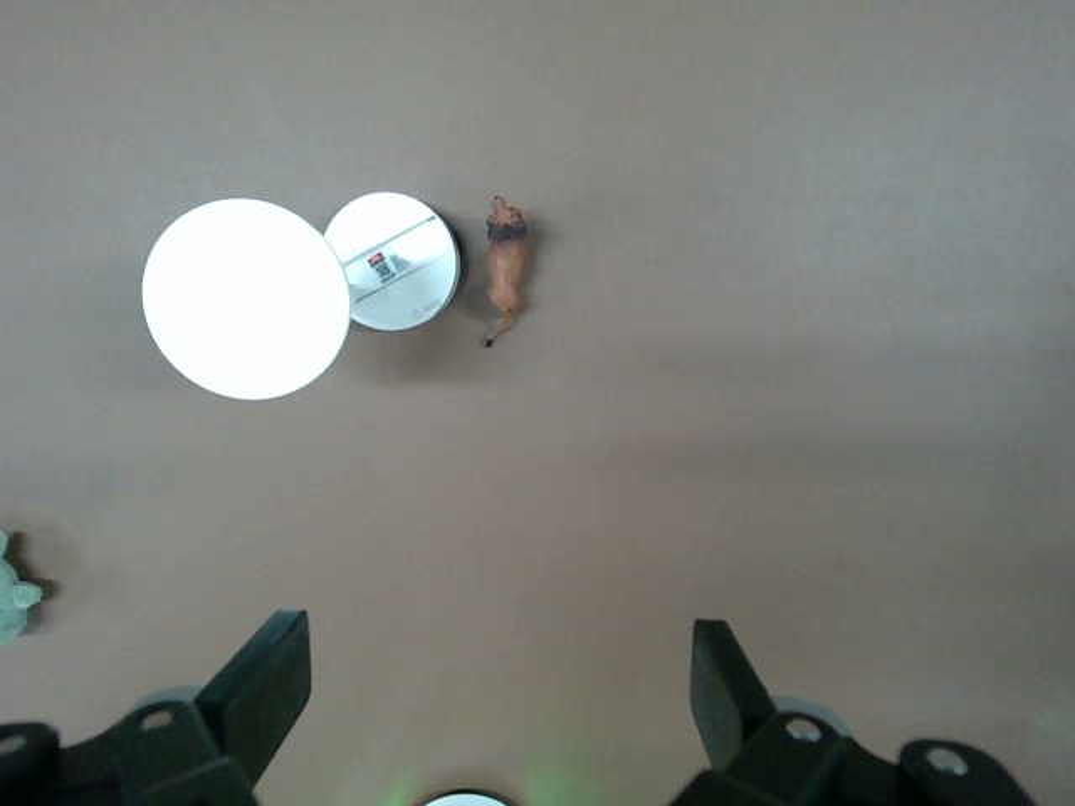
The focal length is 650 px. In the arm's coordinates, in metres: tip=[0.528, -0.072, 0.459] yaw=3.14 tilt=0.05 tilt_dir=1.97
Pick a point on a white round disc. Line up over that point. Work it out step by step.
White round disc: pixel (244, 284)
Spot straight below the gripper: (521, 408)
Error right in the image ≈ -0.159 m
Error up in the image ≈ 0.109 m
Image right, in the arm's axes = (cos(yaw), sin(yaw)) = (cos(3.14), sin(3.14)) = (-1.000, 0.002)
Image up, in the arm's axes = (-sin(yaw), cos(yaw)) = (-0.002, -1.000)
Move = error right × image right + error up × image up = -0.159 × (-1.000, 0.002) + 0.109 × (-0.002, -1.000) = (0.159, -0.109) m
New position = tip + move = (0.528, -0.072) + (0.159, -0.109) = (0.687, -0.181) m
Length of the move = √(0.159² + (-0.109)²) = 0.193 m
Lined up already (within 0.02 m)? 0.193 ≥ 0.02, so no
